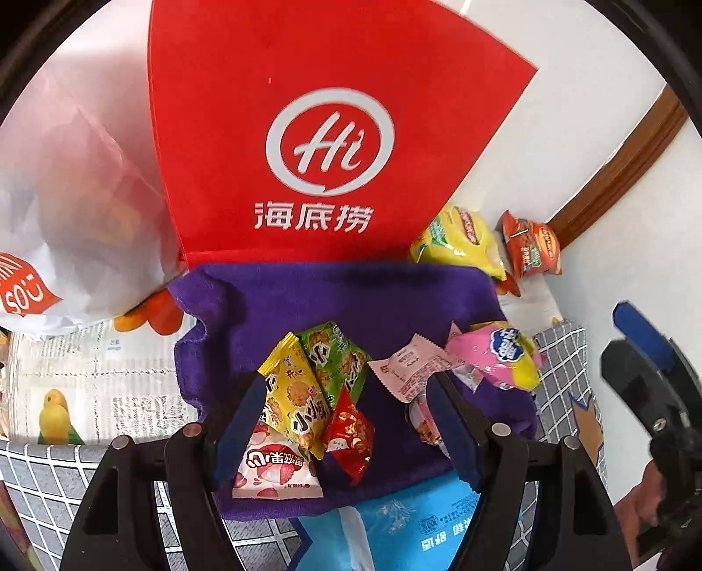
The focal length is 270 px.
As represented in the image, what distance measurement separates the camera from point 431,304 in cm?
30.1

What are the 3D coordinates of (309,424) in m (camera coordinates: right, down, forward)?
(-0.023, 0.075, 0.157)

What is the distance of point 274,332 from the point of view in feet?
0.793

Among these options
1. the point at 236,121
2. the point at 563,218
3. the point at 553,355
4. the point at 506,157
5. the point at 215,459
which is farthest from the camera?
the point at 563,218

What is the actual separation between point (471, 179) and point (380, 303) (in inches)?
9.57

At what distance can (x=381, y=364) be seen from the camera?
24.6 cm

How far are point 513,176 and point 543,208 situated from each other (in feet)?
0.567

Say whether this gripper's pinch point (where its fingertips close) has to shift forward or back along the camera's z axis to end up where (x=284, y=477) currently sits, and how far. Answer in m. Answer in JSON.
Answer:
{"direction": "forward", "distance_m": 0.039}

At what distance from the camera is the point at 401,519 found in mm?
140

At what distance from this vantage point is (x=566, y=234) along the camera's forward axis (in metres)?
0.455

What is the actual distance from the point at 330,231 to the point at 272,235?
0.163ft

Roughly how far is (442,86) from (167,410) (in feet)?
1.026

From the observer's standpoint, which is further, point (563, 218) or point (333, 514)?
point (563, 218)

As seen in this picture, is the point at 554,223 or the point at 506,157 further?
the point at 554,223

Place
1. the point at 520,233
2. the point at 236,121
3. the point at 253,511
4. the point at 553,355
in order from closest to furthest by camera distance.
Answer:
the point at 236,121 → the point at 253,511 → the point at 553,355 → the point at 520,233

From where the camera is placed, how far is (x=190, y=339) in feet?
0.577

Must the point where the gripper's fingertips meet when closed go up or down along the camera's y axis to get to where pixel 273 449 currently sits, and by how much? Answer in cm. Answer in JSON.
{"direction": "down", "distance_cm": 7.0}

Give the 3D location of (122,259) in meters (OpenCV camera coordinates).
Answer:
(-0.179, -0.036, 0.160)

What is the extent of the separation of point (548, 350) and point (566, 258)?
308 mm

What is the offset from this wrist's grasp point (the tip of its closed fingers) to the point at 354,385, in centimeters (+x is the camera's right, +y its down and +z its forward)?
(0.7, 3.0, 8.4)

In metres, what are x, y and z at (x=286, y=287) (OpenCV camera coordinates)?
(-0.057, -0.017, 0.255)

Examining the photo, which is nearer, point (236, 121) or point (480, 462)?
point (480, 462)

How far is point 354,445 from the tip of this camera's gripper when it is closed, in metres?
0.069

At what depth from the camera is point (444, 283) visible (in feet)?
1.014

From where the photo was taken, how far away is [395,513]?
0.469ft

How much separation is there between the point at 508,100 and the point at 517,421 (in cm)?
30.3

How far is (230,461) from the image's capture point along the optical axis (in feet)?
0.226
